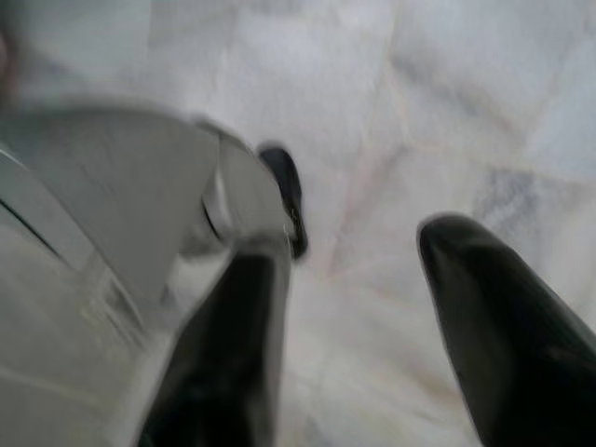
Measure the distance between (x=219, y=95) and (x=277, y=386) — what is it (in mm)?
566

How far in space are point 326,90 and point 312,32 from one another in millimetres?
86

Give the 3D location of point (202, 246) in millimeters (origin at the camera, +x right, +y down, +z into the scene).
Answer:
(-58, 18, 234)

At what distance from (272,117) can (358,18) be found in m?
0.189

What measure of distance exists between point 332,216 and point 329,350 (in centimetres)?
24.2

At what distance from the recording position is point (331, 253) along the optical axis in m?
0.631

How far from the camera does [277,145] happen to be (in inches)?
23.04

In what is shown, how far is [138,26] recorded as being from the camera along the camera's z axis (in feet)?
1.881

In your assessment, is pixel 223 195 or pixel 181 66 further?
pixel 181 66

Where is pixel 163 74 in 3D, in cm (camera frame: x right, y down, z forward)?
(-20.5, -22.2, 58.1)

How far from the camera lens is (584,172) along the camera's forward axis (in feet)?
1.849

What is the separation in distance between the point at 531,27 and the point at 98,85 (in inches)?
25.82

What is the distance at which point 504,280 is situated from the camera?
0.220 ft

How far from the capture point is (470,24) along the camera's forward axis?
20.98 inches

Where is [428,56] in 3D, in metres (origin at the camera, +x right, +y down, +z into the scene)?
(0.194, -0.235, 0.544)

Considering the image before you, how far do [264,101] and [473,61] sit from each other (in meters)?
0.313

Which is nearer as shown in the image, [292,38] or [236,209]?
[236,209]

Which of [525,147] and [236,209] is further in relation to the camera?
[525,147]

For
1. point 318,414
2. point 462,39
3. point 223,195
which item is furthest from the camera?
point 318,414

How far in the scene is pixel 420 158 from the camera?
22.57 inches

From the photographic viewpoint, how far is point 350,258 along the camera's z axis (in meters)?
0.630

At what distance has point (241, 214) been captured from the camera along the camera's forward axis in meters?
0.261

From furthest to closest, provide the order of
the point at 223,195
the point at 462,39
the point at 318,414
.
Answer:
the point at 318,414 > the point at 462,39 > the point at 223,195
